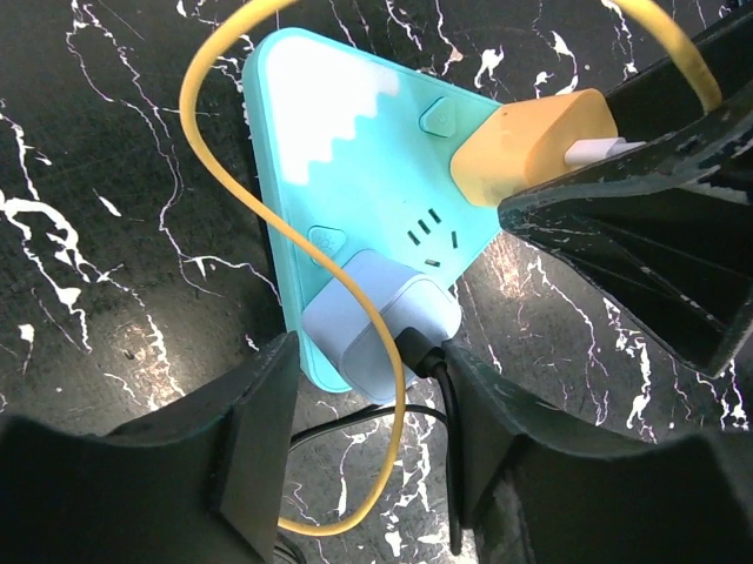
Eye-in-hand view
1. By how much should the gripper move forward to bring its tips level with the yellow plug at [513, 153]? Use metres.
0.05m
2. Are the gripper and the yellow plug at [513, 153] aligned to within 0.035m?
Nope
